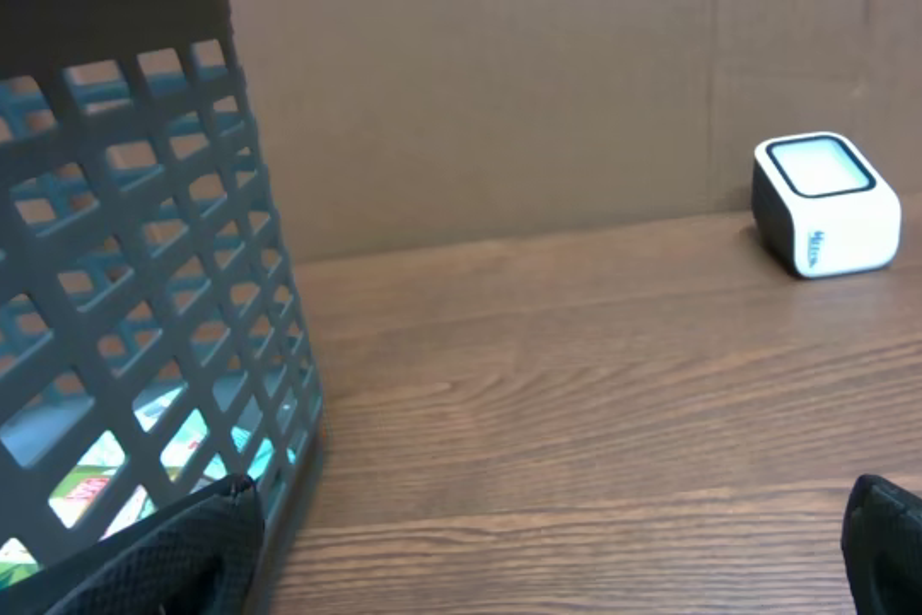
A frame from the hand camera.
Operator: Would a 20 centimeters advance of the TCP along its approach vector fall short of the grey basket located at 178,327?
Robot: No.
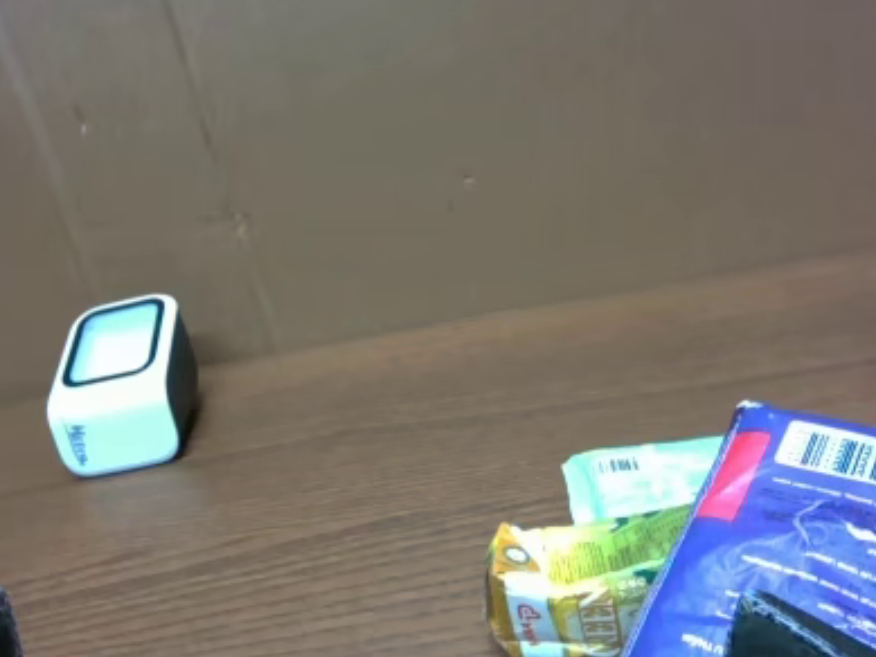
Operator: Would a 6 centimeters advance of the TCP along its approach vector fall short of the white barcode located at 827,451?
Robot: Yes.
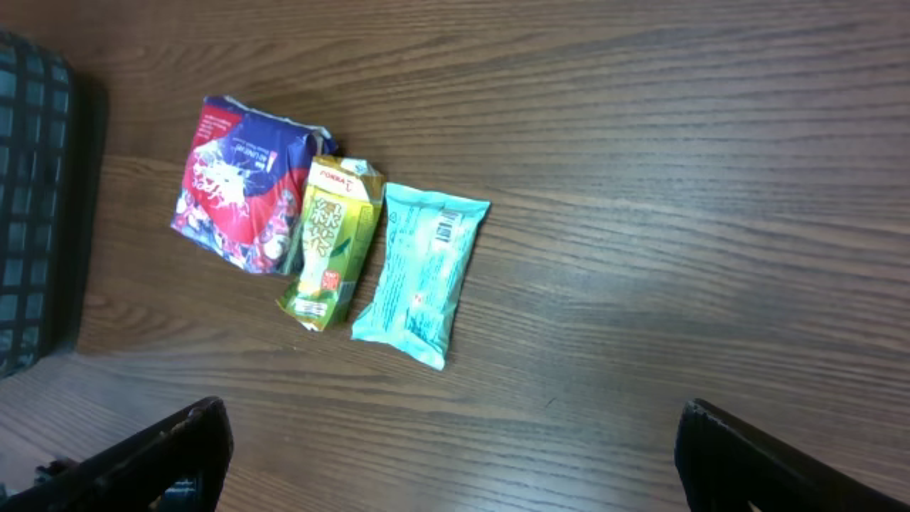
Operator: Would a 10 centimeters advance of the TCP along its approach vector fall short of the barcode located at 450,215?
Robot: Yes.
